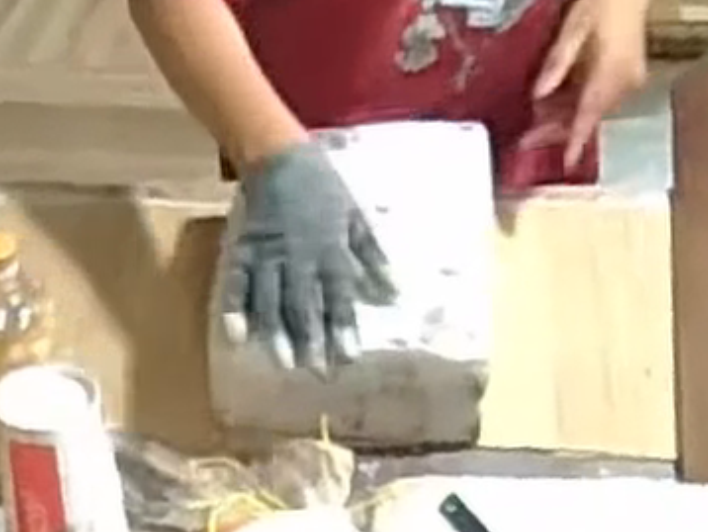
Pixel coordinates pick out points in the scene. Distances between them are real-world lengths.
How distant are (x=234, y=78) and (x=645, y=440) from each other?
1.344 feet

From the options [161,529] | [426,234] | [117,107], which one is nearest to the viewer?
[161,529]

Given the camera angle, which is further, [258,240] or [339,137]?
[339,137]

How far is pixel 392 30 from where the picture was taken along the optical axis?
1276 millimetres

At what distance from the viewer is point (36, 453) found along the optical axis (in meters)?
0.831

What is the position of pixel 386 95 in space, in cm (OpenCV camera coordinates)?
(2.8, -14.8, 130.9)

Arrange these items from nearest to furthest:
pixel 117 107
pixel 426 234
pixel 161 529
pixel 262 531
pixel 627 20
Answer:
pixel 262 531 < pixel 161 529 < pixel 426 234 < pixel 627 20 < pixel 117 107

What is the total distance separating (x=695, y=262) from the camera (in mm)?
1209

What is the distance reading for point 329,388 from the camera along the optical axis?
101.0cm

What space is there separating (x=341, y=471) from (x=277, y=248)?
7.83 inches

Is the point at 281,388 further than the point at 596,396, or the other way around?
the point at 596,396

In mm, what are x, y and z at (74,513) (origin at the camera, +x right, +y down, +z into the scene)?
(-165, 145, 849)

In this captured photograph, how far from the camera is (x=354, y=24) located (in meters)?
1.263

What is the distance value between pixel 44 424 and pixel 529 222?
586 mm

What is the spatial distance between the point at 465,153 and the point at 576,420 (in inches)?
9.57

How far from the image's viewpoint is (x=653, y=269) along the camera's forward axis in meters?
1.233

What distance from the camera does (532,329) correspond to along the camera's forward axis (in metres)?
1.135

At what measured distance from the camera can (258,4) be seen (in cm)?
123.4

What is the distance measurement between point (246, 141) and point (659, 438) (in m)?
0.379

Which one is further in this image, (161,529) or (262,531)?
(161,529)

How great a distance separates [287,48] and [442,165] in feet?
0.597

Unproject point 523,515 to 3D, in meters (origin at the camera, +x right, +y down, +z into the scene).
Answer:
(0.100, 0.148, 0.875)

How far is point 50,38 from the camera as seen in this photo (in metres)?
2.456
